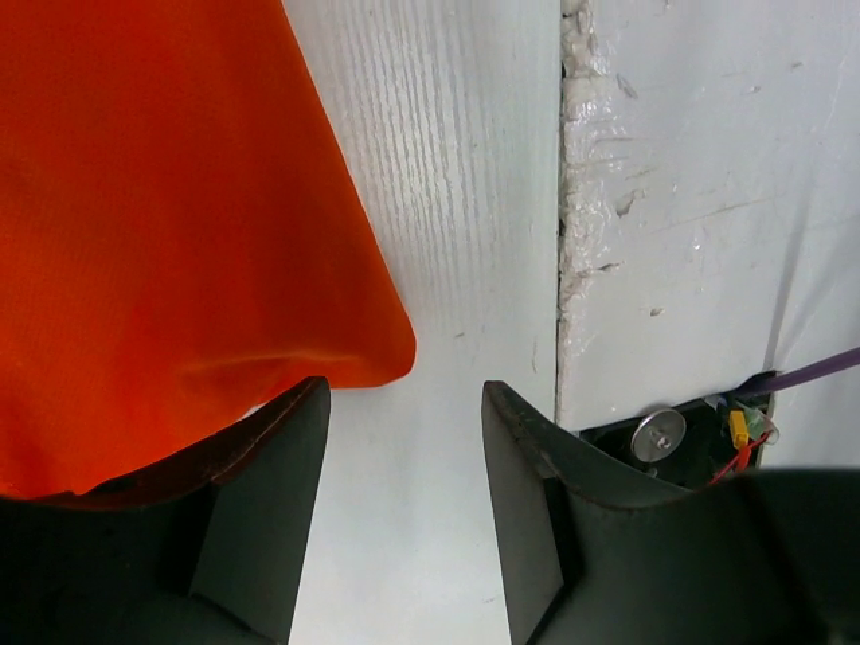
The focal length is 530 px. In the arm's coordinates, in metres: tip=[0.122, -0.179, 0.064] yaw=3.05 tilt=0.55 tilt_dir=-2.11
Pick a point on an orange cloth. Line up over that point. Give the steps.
Orange cloth: pixel (192, 268)
Where the gripper would land: (378, 334)
Offset right in the image: about -0.058 m
Offset up in the image: about 0.028 m
Image right, in the arm's axes = (cos(yaw), sin(yaw)) = (cos(3.05), sin(3.05)) = (-0.996, 0.091)
Image up, in the arm's axes = (-sin(yaw), cos(yaw)) = (-0.091, -0.996)
Move = offset right * image right + offset up * image up = -0.058 * (-0.996, 0.091) + 0.028 * (-0.091, -0.996) = (0.055, -0.033) m
New position = tip + move = (0.122, -0.179) + (0.055, -0.033) = (0.177, -0.212) m
Length of the move = sqrt(0.055^2 + (-0.033)^2) = 0.064 m
Lined up before moving (within 0.02 m)? 0.064 >= 0.02, so no
